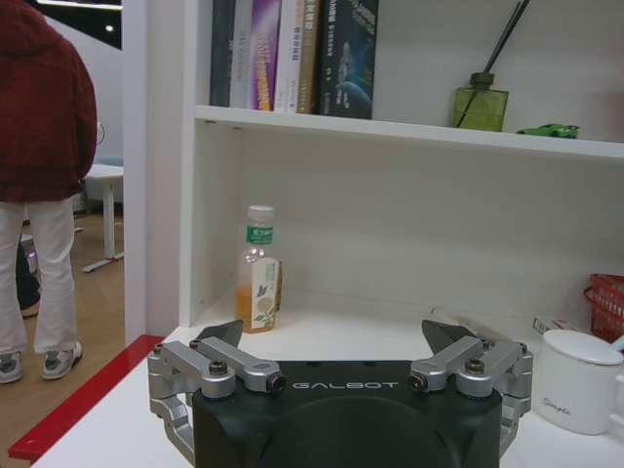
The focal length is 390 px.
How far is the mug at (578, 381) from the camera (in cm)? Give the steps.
True size ≈ 11.8 cm
Edges: (578, 332), (578, 432)
Size in pixels = 432 - 332 = 100 px
Depth = focal length · true size / size in pixels = 390 · 11.8 / 100 = 46.0 cm
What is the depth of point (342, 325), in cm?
69.3
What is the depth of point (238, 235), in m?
0.835
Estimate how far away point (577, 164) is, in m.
0.725
